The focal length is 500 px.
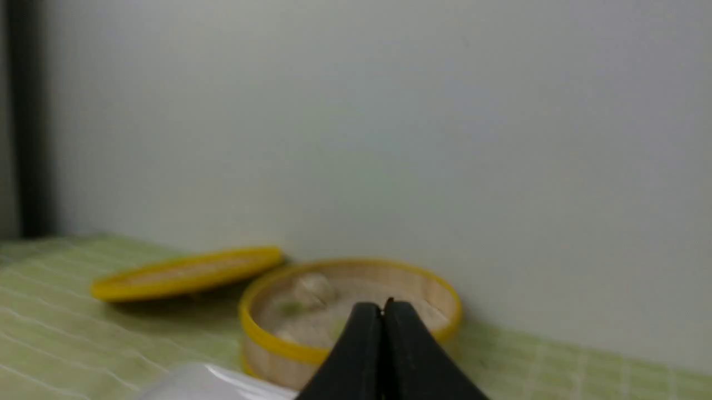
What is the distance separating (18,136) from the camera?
1.106 meters

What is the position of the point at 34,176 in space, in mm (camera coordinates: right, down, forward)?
(-739, -73, 1127)

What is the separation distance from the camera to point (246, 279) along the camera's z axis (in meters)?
0.786

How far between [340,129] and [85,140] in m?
0.598

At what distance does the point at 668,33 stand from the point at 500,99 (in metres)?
0.182

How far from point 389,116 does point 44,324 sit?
0.532 m

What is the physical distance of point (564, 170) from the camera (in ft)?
1.962

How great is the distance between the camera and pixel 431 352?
9.0cm

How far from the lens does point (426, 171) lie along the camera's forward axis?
26.81 inches

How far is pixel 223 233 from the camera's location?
2.912 ft

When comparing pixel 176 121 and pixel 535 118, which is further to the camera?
pixel 176 121

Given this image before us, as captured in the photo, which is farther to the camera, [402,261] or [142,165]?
[142,165]

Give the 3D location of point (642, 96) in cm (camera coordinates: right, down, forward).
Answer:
(29.6, -12.2, 54.6)

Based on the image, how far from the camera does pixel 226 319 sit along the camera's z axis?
27.01 inches

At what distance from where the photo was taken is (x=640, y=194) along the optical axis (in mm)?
566

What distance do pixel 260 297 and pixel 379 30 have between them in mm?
382

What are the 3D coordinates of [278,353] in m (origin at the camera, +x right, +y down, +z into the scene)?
(-0.088, 0.144, 0.505)

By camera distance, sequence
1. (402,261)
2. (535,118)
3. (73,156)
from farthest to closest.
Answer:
(73,156), (402,261), (535,118)

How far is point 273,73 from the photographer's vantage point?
0.766 metres

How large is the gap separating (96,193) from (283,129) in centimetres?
50.0

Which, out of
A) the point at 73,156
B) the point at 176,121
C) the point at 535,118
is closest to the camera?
the point at 535,118

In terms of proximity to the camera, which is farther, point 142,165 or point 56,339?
point 142,165

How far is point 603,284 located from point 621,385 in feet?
0.381
